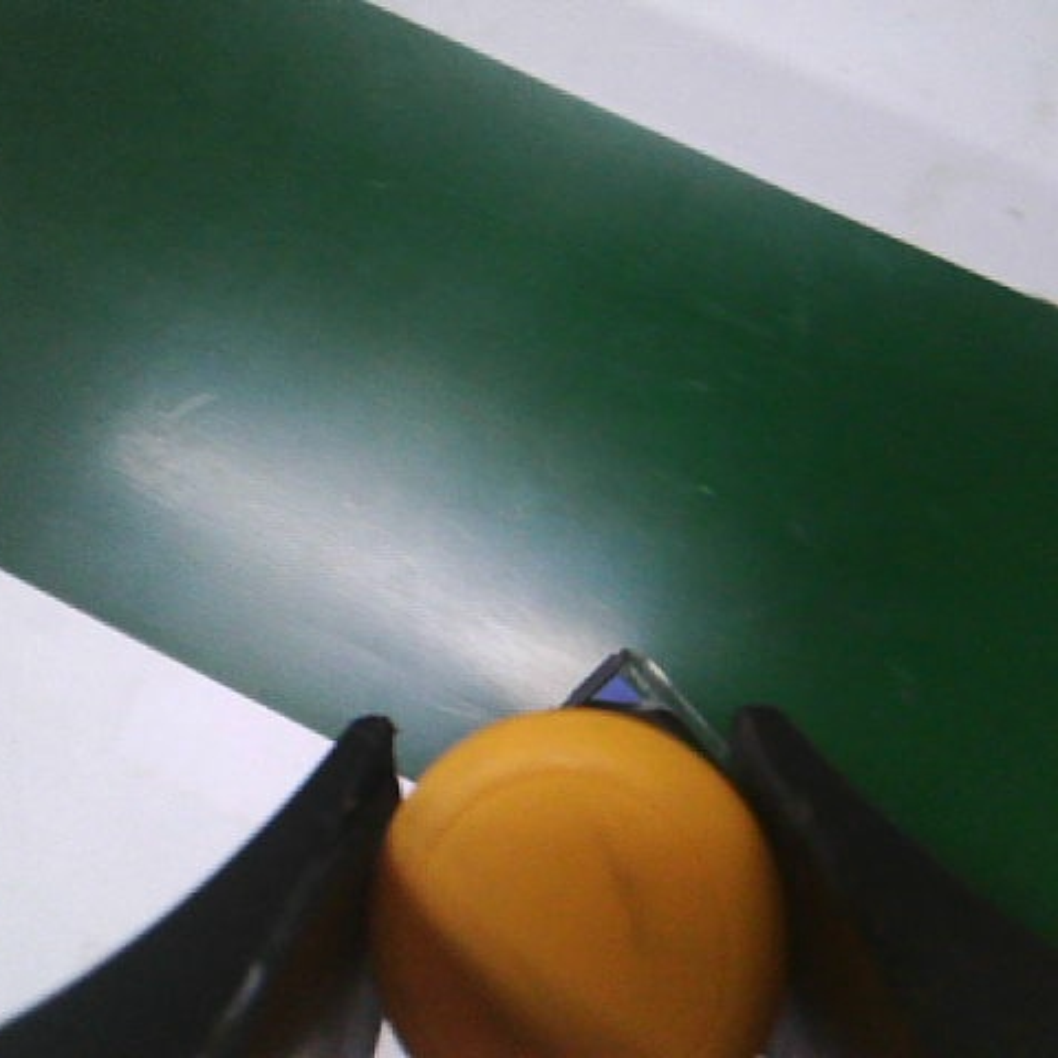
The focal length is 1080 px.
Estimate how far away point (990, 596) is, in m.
0.219
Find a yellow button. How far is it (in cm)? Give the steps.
Pixel: (587, 887)
Edge pixels: (378, 882), (776, 882)
Apparent size = 776 − 378 = 398 px
Real size ≈ 3.4 cm
Depth = focal length × real size ÷ apparent size = 1080 × 3.4 ÷ 398 = 9.2 cm
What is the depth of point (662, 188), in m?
0.237
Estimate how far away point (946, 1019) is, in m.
0.063
